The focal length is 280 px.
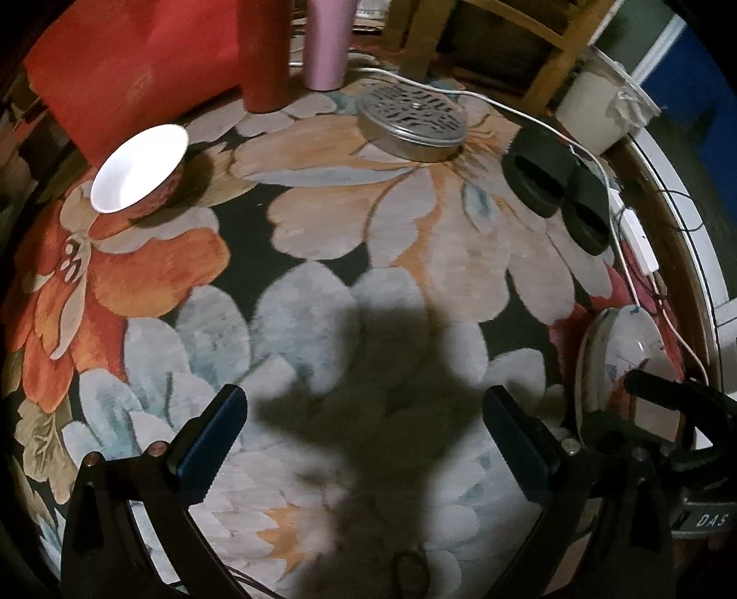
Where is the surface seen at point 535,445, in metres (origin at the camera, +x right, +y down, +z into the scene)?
(0.052, 0.043, 0.069)

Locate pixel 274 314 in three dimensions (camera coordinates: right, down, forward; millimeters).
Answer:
(-70, 5, 207)

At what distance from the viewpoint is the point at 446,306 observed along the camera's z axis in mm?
236

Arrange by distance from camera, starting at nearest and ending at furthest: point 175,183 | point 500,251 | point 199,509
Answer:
point 199,509
point 175,183
point 500,251

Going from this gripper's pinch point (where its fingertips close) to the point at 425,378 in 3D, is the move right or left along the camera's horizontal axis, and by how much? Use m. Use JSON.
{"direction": "right", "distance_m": 0.045}

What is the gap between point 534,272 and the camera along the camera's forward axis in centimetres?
27.1

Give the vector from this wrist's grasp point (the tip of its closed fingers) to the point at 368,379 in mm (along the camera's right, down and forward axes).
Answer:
(1, 19, 75)

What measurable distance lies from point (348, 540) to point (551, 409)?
8.61 inches

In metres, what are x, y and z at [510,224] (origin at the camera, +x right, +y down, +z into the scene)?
(0.164, -0.095, 0.286)

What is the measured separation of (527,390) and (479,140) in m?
0.336

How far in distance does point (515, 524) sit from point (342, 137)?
44.4 centimetres

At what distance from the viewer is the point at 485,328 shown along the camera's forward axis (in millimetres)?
237

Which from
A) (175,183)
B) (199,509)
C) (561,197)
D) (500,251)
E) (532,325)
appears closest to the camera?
(199,509)

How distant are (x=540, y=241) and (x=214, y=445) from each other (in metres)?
0.359

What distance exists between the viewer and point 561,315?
0.261 meters

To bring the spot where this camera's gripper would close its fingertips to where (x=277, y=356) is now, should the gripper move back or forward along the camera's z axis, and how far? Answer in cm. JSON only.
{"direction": "forward", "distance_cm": 6.8}

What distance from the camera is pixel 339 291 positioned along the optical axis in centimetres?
22.3

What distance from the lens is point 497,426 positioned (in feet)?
0.312

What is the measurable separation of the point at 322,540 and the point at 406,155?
37.2 cm

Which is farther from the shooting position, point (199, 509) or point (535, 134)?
point (535, 134)

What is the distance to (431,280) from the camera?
241mm

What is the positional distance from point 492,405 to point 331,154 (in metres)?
0.279

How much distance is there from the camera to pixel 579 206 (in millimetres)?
296

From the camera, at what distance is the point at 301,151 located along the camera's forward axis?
0.265 m

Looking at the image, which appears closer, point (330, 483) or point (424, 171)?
point (330, 483)

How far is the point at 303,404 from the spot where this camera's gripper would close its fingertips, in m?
0.083

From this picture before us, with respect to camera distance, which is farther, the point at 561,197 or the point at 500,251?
the point at 561,197
